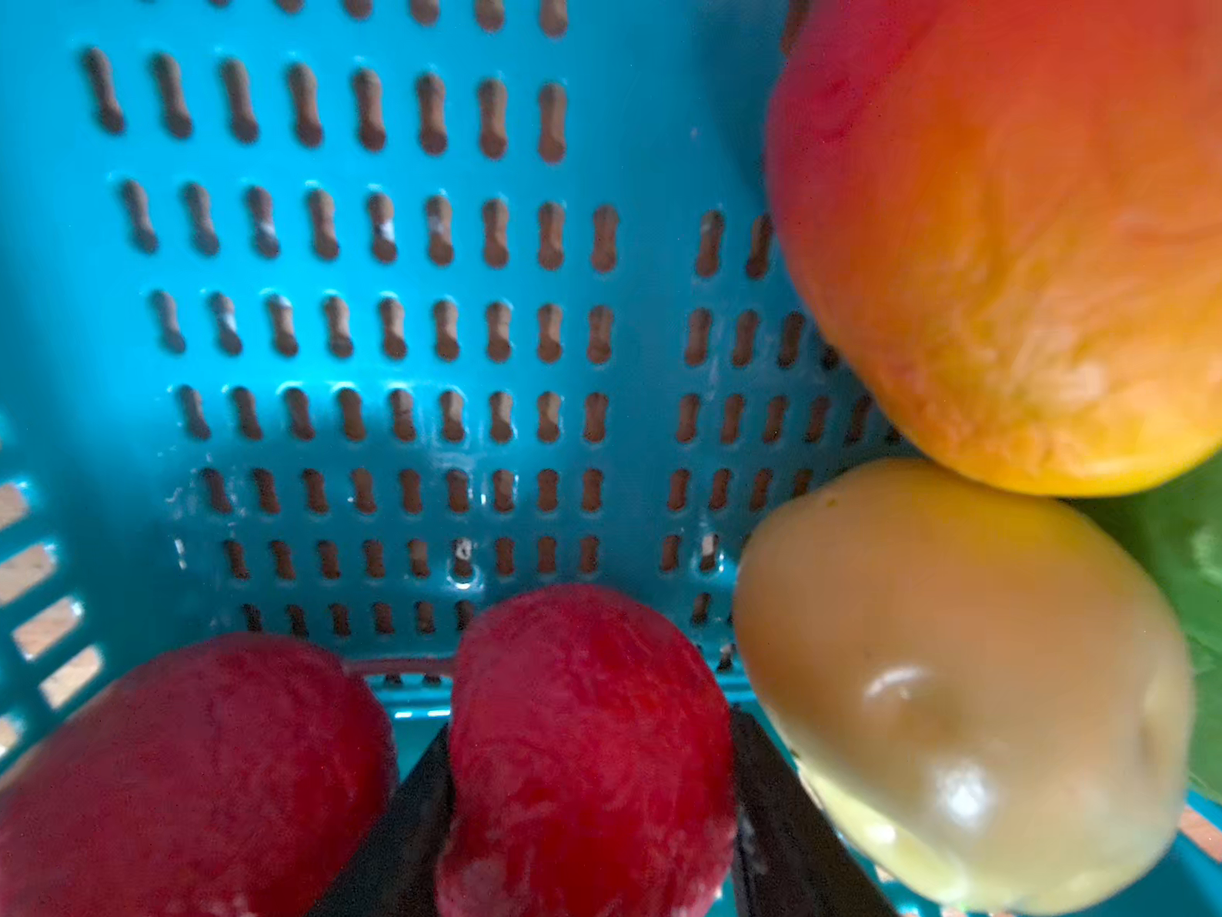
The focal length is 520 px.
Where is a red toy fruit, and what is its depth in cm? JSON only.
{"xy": [593, 748], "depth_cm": 6.7}
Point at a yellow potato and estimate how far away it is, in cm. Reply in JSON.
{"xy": [963, 646], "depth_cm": 7.3}
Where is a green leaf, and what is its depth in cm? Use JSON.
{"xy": [1209, 530], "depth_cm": 7.9}
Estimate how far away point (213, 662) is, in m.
0.078
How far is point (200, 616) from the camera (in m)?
0.109
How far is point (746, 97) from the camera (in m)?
0.081
